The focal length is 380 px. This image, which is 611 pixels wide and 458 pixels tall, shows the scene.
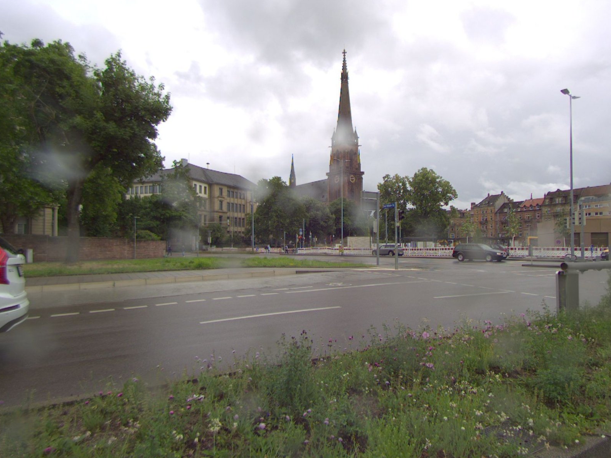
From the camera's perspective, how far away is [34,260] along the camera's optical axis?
4410 mm

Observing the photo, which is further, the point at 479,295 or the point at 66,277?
the point at 479,295

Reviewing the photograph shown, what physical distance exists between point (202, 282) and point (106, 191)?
999 inches

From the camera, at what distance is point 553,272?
599 cm

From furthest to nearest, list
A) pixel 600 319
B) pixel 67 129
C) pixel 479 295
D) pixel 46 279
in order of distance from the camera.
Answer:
pixel 67 129, pixel 479 295, pixel 600 319, pixel 46 279

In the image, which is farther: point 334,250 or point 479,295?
point 334,250

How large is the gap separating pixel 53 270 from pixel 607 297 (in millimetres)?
8126

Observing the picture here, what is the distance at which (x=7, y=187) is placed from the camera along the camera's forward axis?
29972 mm

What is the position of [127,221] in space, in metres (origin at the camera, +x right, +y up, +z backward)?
(-27.72, 1.15, -59.38)

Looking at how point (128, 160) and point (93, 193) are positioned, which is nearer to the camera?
point (128, 160)

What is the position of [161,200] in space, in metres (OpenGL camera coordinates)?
(-22.20, 4.22, -58.73)

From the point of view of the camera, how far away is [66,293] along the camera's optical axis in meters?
4.52

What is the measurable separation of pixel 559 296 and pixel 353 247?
50855 mm

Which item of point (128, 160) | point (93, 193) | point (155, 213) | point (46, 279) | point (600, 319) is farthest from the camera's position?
point (155, 213)

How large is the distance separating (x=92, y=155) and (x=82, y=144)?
2.08ft

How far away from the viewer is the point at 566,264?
574 cm

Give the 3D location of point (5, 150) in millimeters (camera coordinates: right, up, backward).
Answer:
(-20991, 5269, -26877)

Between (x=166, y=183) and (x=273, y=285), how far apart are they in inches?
2174

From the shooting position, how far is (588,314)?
565cm

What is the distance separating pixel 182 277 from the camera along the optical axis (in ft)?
46.4

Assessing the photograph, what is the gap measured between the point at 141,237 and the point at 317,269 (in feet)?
118

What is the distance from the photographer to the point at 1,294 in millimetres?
4378

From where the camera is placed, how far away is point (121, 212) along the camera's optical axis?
57.6 m
